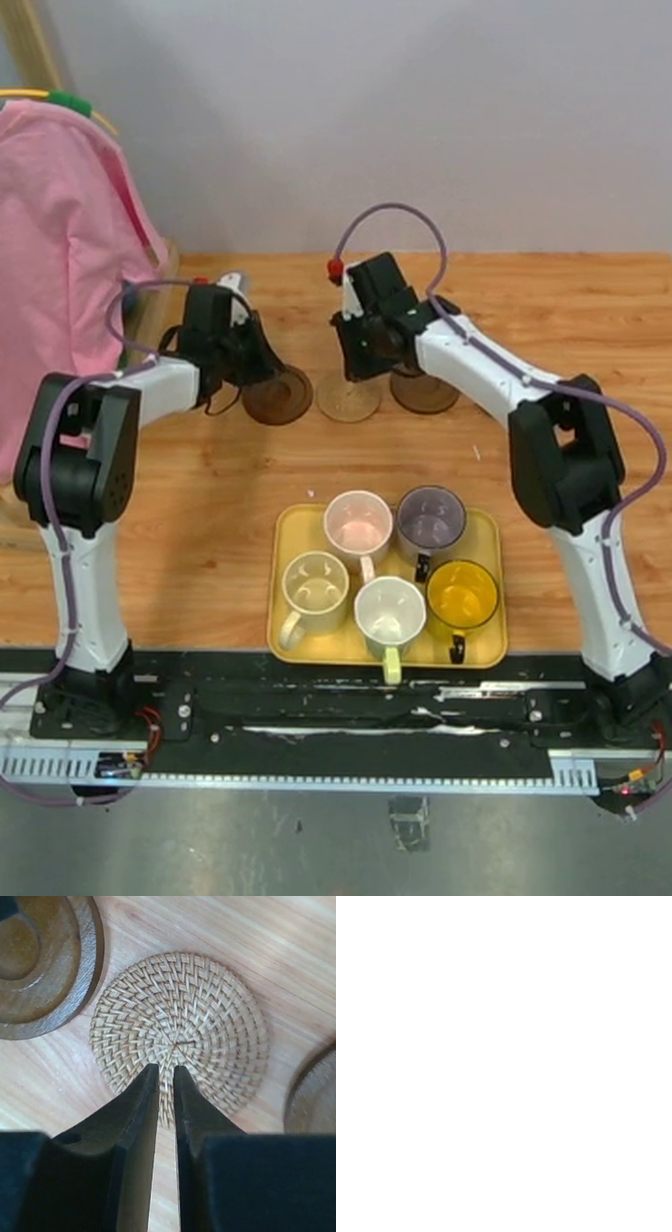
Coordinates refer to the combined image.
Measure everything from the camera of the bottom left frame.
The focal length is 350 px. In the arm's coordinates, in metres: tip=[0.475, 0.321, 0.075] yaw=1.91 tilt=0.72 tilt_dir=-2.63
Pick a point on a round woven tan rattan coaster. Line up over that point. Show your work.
Round woven tan rattan coaster: pixel (179, 1030)
Where the gripper would land: (181, 1050)
Error right in the picture: about -0.001 m
Error up in the picture: about 0.010 m
Picture right, in the arm's axes = (cos(yaw), sin(yaw)) = (cos(1.91), sin(1.91)) = (-0.333, 0.943)
Picture up, in the arm's axes = (-sin(yaw), cos(yaw)) = (-0.943, -0.333)
Move = error right * picture right + error up * picture up = -0.001 * (-0.333, 0.943) + 0.010 * (-0.943, -0.333) = (-0.009, -0.004) m
Target = tip + move = (0.475, 0.321) + (-0.009, -0.004) = (0.466, 0.317) m
Length of the move = sqrt((-0.009)^2 + (-0.004)^2) = 0.010 m
Already lined up (within 0.02 m)? 0.010 < 0.02, so yes
